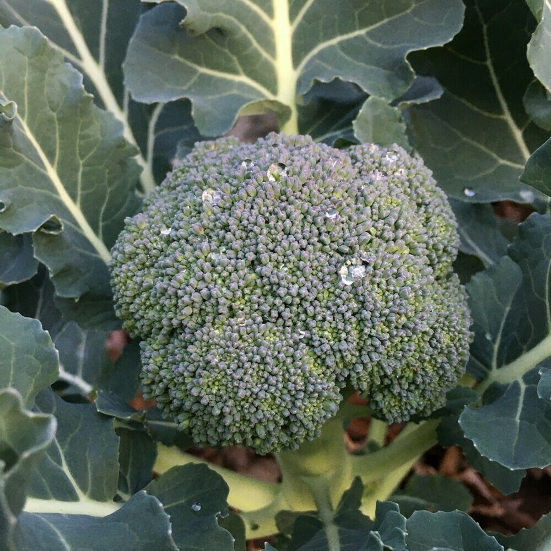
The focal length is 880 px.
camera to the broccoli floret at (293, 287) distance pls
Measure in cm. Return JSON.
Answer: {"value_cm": 31.7}
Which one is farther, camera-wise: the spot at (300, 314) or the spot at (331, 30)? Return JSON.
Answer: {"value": "spot at (331, 30)"}
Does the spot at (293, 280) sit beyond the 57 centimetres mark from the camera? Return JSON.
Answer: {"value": false}
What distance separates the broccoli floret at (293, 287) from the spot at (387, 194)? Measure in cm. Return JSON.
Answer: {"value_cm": 5.4}
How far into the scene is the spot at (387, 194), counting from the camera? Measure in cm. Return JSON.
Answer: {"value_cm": 33.5}
